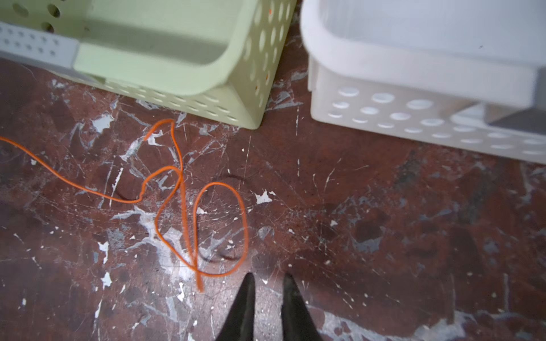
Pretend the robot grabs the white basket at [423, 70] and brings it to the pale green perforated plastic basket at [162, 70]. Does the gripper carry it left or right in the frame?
left
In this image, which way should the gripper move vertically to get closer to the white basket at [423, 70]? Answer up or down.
up
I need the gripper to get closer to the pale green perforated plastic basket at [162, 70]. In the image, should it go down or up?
up
